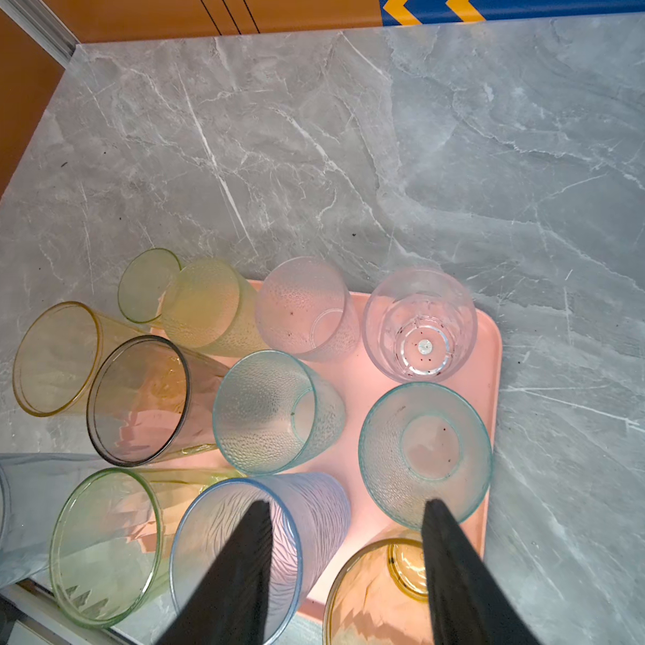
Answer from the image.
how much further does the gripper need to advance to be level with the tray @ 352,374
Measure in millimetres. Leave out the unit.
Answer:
235
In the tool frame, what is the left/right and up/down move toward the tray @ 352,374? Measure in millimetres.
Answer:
left by 4, then down by 122
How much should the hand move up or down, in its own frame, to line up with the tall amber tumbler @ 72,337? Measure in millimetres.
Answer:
down by 55
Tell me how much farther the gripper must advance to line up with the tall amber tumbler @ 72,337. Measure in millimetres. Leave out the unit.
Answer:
186
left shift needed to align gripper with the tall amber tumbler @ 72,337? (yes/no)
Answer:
Yes.
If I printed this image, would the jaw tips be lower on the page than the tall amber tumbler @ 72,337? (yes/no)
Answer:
Yes.
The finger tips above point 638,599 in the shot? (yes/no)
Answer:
Yes.
